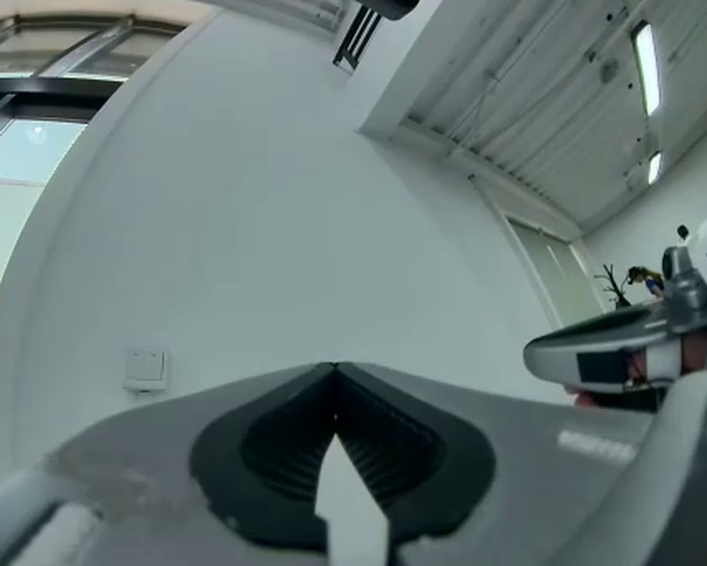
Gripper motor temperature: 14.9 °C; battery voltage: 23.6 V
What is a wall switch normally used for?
Turning lights on and off

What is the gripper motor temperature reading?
The gripper motor temperature is 14.9 °C.

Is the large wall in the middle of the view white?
Yes, the large wall is white.

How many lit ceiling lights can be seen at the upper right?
Two lights

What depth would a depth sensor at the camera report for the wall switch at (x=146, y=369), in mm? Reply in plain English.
It's 378 millimetres away.

